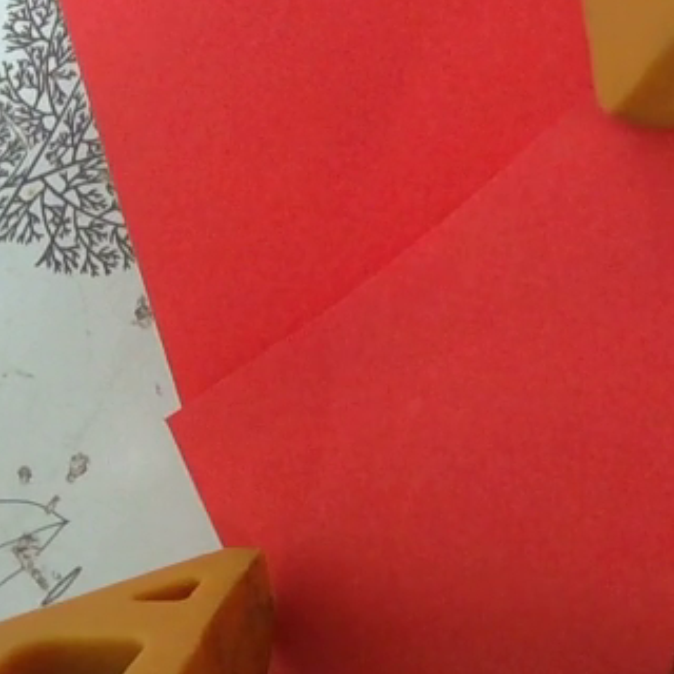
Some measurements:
How far does the bright red paper sheet at [458, 306] sit from the gripper fingertips (mm)? A rough figure will do. Spell it out. Answer: thirty-three millimetres
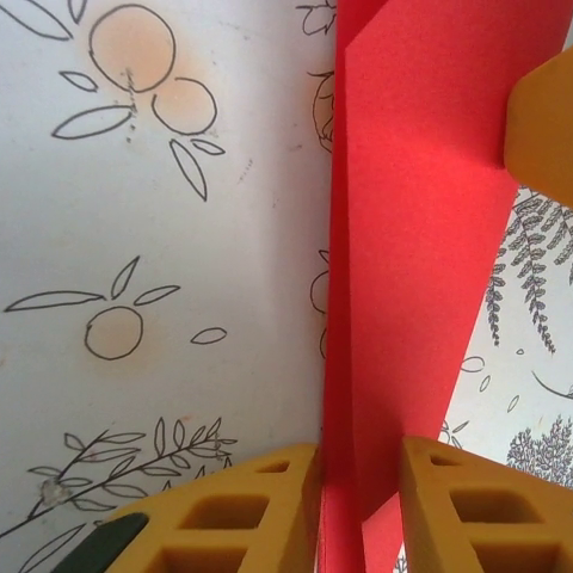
How far does the red paper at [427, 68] sit from the gripper fingertips (mm)? A rough figure will do. Spell it out. Answer: seventy-eight millimetres
